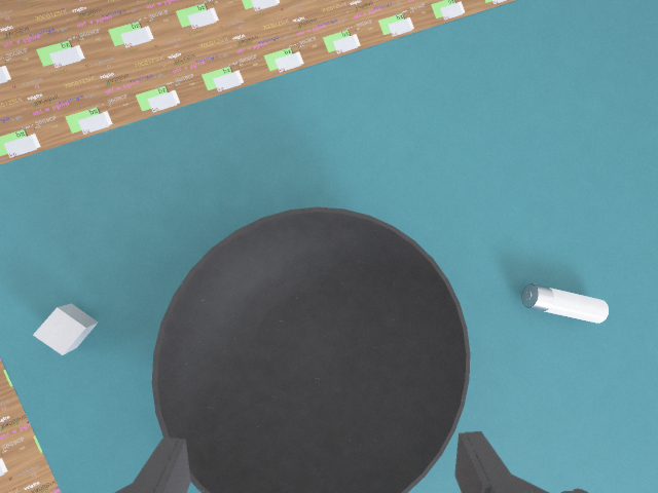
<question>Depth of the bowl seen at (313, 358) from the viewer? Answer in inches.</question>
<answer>Its depth is about 12.6 in.</answer>
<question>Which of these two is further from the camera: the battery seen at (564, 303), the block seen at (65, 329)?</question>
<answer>The battery is further away.</answer>
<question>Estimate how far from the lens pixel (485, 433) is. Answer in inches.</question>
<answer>I'd say 13.8 in.</answer>
